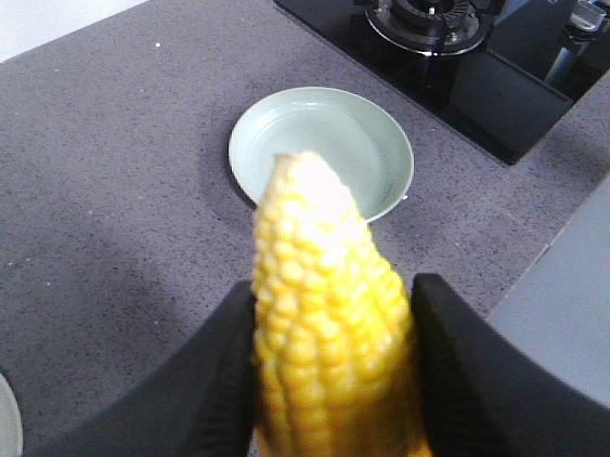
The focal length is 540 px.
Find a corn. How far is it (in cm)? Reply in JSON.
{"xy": [336, 337], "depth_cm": 9.7}
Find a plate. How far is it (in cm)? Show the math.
Pixel: (333, 122)
Edges: (231, 135), (413, 165)
Apparent span = √((413 − 231)² + (165 − 135)²) = 184 px
True span ≈ 20.0 cm
Depth = focal length × true span ÷ apparent span = 540 × 20.0 ÷ 184 = 58.7 cm
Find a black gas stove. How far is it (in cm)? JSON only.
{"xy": [492, 33], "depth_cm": 78.4}
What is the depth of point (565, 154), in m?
0.655
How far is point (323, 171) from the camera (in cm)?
10.6
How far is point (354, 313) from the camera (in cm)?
9.9
